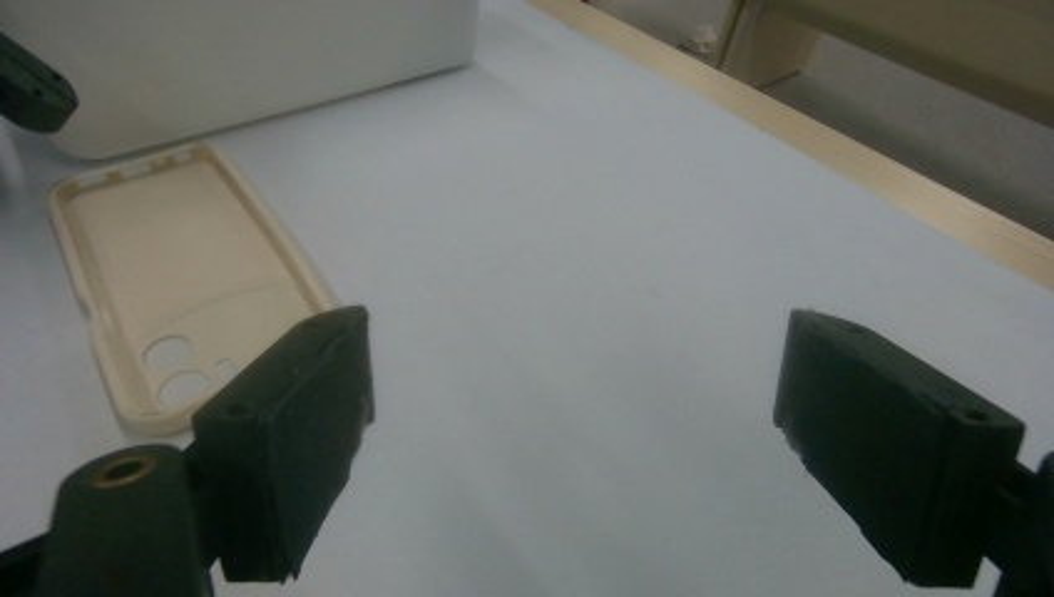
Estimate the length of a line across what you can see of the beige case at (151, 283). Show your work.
Physical size: about 9.1 cm
Edges: (90, 328), (259, 205)
Size in the image = sqrt((259 - 90)^2 + (328 - 205)^2) = 209 px
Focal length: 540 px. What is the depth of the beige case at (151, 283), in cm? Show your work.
Depth = focal length * physical size / size in the image = 540 * 9.1 / 209 = 23.5 cm
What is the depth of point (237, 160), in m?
0.305
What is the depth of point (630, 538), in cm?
18.6
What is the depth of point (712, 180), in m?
0.334
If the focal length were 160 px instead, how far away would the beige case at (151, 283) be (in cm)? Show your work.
Depth = focal length * physical size / size in the image = 160 * 9.1 / 209 = 7.0 cm
